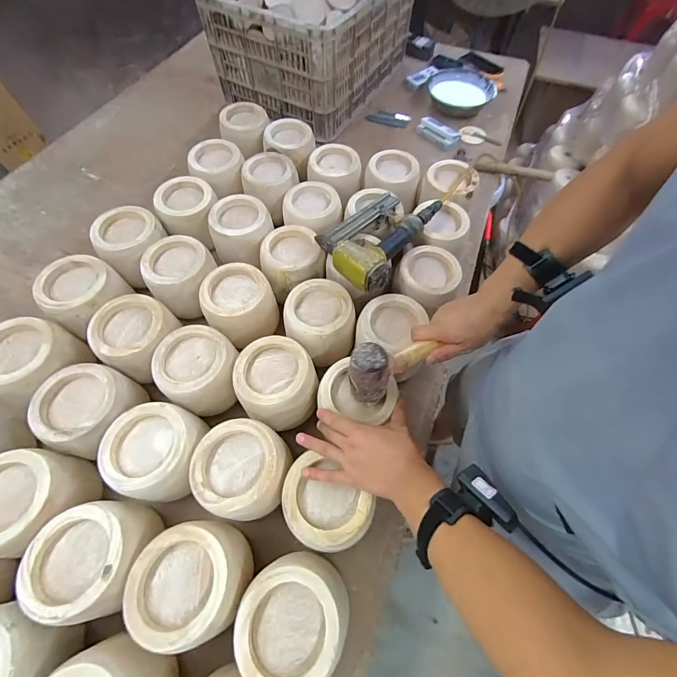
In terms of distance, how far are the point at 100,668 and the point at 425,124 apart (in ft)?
4.004

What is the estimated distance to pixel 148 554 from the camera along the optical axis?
49.0cm

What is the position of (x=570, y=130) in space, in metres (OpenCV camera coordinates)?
(0.843, -0.761, 1.203)

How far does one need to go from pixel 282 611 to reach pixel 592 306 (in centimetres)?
49.1

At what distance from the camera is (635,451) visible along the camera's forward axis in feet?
0.847

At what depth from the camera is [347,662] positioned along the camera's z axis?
0.544m

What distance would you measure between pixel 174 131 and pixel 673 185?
1.139 meters

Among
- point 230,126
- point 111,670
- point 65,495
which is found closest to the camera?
point 111,670

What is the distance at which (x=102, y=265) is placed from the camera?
68.1cm

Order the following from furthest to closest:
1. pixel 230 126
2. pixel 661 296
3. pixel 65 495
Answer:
1. pixel 230 126
2. pixel 65 495
3. pixel 661 296

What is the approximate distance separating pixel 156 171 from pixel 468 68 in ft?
3.241

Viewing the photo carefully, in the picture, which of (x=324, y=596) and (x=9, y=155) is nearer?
(x=324, y=596)

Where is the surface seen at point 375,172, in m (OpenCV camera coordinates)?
(0.086, -0.383, 0.783)

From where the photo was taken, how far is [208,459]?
1.793ft

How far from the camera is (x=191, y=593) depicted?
1.601 feet

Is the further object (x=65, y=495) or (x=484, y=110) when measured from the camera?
(x=484, y=110)

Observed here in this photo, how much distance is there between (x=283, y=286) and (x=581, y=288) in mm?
514

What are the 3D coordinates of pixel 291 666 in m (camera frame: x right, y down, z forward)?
(-0.052, 0.369, 0.453)

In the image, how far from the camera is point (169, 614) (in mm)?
476

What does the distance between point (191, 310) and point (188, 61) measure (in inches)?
37.37

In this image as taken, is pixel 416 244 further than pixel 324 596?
Yes

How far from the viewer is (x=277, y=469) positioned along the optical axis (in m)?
0.540

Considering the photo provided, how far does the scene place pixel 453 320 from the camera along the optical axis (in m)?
0.533
